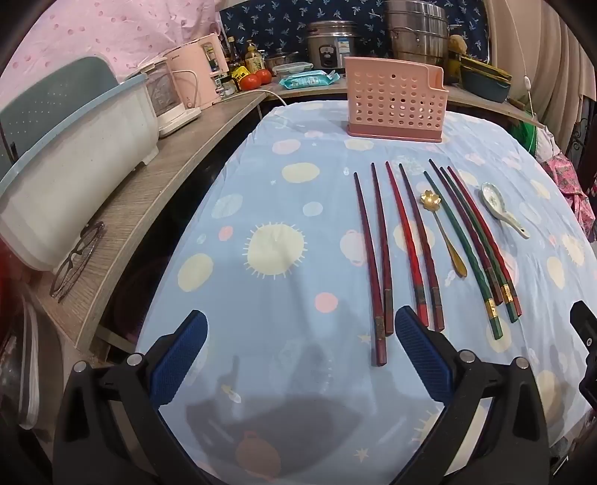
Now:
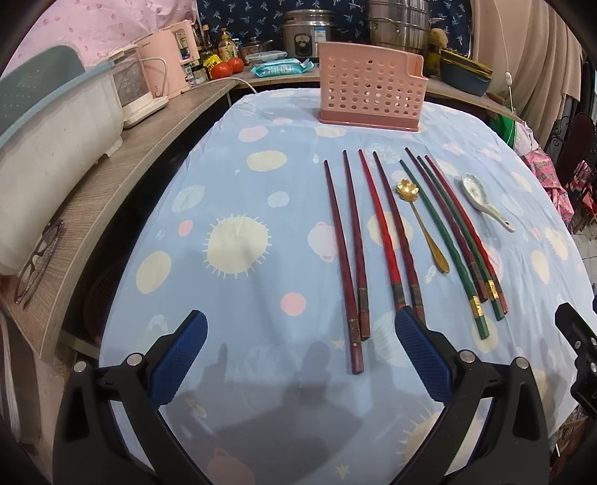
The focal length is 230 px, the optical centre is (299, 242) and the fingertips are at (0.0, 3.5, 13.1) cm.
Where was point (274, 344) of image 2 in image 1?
[308, 338]
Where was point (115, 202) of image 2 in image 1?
[156, 207]
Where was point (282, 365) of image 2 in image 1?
[314, 357]
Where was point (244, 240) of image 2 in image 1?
[282, 245]
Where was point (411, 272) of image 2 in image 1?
[432, 276]
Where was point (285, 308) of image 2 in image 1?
[318, 306]
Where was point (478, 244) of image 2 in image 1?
[495, 250]
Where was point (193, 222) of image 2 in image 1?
[233, 228]
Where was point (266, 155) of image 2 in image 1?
[300, 167]
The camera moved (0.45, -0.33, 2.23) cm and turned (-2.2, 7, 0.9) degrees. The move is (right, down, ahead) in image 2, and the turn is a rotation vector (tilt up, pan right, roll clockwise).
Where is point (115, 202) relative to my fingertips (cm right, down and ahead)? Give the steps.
In image 1: (156, 207)
Lens distortion: too large to triangulate
Depth by eye ≈ 21.0 cm
Right of the camera ≈ -22.4 cm
Down from the camera ≈ -4.8 cm
From the fingertips = (right, down, depth) - fingertips = (-22.4, -4.8, 21.0) - (0.0, 3.5, 13.1) = (-22.4, -8.3, 7.9) cm
Would closing now pinch that exact spot? no
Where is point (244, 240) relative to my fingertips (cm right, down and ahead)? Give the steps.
In image 1: (282, 245)
Lens distortion: small
Corrected for the turn = (282, 245) rotated by (2.2, -7, -0.9) degrees = (253, 237)
Shift in x = 253 - 244 = 9 px, too small to triangulate
Depth by eye ≈ 20.8 cm
Right of the camera = (x - centre x) × depth / focal length = (244 - 299) × 20.8 / 230 = -5.0 cm
Down from the camera = (y - centre y) × depth / focal length = (240 - 242) × 20.8 / 230 = -0.2 cm
From the fingertips = (right, down, depth) - fingertips = (-5.0, -0.2, 20.8) - (0.0, 3.5, 13.1) = (-5.0, -3.7, 7.7) cm
Would closing now pinch that exact spot? no
